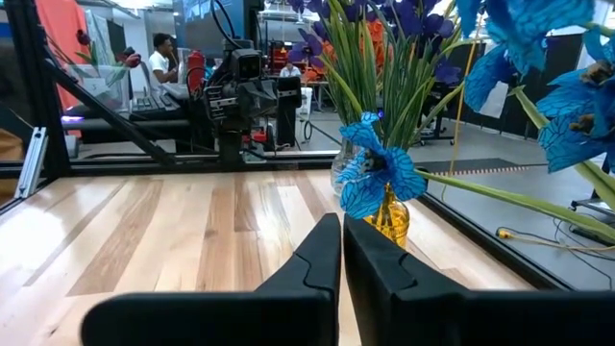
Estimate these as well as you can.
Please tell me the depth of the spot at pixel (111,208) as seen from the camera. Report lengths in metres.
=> Roughly 0.533 m.
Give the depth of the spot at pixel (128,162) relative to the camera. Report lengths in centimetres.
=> Roughly 76.5 cm from the viewpoint.
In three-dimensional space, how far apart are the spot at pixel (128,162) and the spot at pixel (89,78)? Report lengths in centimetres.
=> 72.2 cm
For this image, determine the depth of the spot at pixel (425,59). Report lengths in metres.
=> The depth is 0.278 m.
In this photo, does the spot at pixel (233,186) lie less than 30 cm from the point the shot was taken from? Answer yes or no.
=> no
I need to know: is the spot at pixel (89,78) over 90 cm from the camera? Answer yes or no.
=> yes
